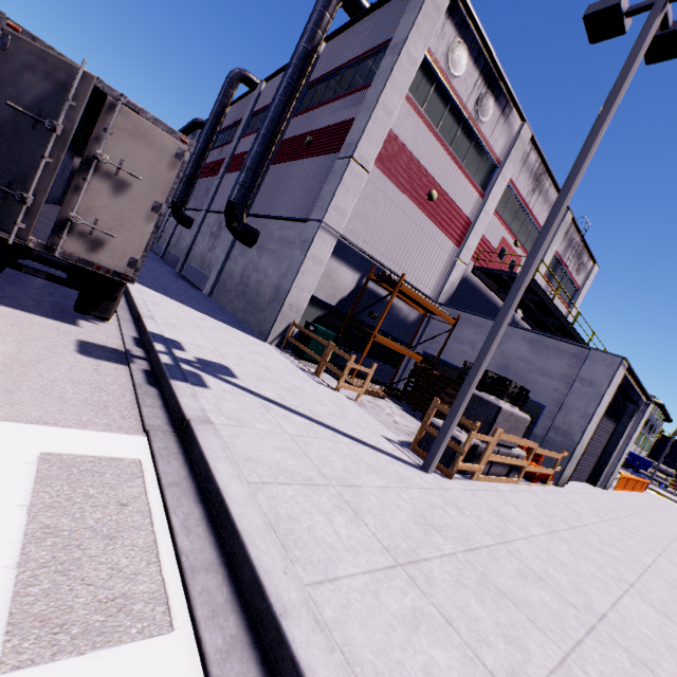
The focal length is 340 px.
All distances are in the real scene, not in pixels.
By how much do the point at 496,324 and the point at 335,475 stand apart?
4.17 m

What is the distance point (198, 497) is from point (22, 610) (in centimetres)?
147

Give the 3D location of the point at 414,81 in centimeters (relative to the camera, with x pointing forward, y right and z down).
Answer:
(1304, 291, -988)

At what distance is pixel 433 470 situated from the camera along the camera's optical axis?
6.67 meters

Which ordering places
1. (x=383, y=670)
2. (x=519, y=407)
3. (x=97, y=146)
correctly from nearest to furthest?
(x=383, y=670) < (x=97, y=146) < (x=519, y=407)

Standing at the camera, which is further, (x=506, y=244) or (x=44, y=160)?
(x=506, y=244)

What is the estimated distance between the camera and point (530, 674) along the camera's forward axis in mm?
2814

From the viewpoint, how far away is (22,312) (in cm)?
582

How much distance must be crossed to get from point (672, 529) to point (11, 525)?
21.7m

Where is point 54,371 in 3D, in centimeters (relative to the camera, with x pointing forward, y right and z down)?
(446, -374, 44)

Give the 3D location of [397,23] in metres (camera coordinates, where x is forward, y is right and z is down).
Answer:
(13.16, 2.28, -12.24)

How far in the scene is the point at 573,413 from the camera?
11.8 metres

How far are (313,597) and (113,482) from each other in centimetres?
205

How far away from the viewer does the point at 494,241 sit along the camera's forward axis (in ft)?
62.2

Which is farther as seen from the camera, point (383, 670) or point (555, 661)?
point (555, 661)

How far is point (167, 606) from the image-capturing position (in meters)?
2.28

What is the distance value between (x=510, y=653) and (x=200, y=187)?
33186 millimetres

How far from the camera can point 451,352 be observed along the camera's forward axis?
16188 millimetres

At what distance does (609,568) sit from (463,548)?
4.08 m

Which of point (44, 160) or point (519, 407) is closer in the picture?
point (44, 160)

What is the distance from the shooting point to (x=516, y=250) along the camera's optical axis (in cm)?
2050

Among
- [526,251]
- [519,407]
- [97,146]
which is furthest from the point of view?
[526,251]

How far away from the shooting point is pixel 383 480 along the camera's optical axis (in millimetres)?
5285
